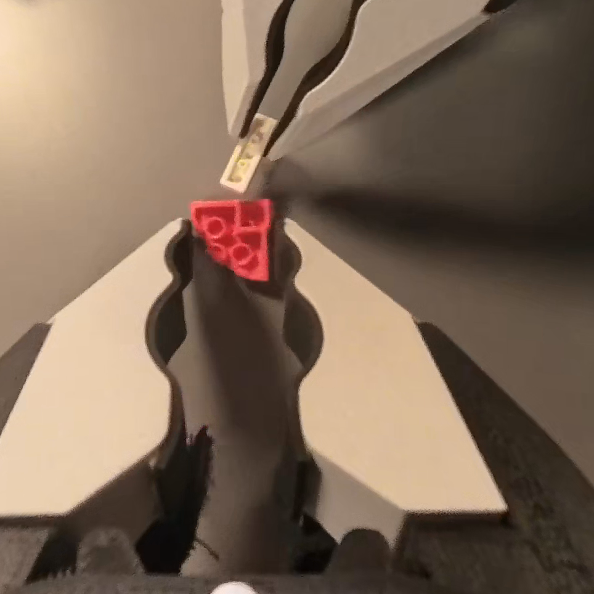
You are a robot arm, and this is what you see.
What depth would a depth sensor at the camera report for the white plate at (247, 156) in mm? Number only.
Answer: 144
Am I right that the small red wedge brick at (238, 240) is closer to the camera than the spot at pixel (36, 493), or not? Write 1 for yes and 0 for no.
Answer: 0
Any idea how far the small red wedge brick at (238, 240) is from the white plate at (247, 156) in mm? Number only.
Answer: 26
